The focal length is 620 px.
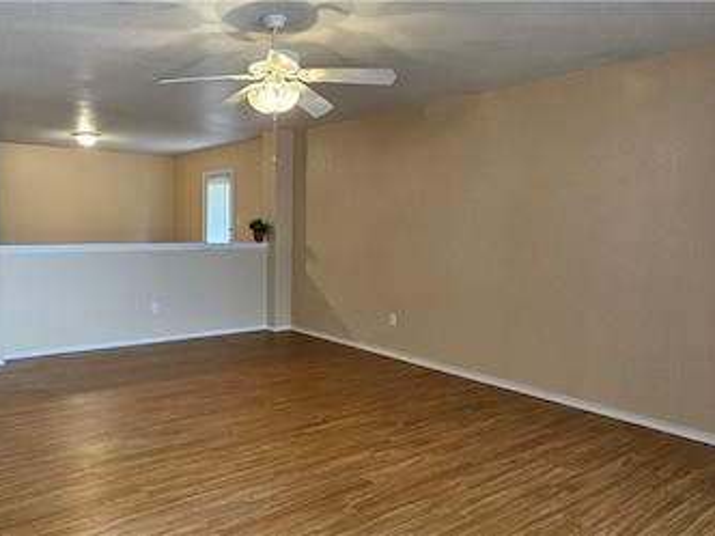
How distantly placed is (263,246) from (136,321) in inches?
61.7

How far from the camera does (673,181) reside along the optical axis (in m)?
3.75

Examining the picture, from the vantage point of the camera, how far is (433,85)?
171 inches

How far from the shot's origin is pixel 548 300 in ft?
14.3

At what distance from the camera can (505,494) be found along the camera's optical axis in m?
2.82

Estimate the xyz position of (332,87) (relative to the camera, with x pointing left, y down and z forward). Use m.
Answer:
(0.20, -1.30, 4.44)

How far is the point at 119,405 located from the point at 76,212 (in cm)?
510

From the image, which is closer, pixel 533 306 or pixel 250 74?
pixel 250 74

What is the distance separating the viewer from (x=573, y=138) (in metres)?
4.17

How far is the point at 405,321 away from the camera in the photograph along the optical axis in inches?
210

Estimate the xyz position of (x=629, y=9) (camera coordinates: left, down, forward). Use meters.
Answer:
(-1.20, -1.16, 3.02)

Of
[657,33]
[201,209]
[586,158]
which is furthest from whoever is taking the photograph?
[201,209]

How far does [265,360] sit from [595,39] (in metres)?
3.23

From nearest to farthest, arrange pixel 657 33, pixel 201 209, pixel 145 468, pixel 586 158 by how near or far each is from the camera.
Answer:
pixel 145 468 < pixel 657 33 < pixel 586 158 < pixel 201 209

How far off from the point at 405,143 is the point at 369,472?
3068 mm

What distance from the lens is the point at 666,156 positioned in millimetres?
3772

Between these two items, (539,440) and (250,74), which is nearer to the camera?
(250,74)

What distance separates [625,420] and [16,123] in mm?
5696

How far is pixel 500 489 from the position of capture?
113 inches

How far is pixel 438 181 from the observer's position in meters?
5.01

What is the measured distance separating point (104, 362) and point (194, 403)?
1.39 meters

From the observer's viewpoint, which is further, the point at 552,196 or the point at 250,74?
the point at 552,196

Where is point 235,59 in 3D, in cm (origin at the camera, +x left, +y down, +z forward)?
(73, -124, 358)
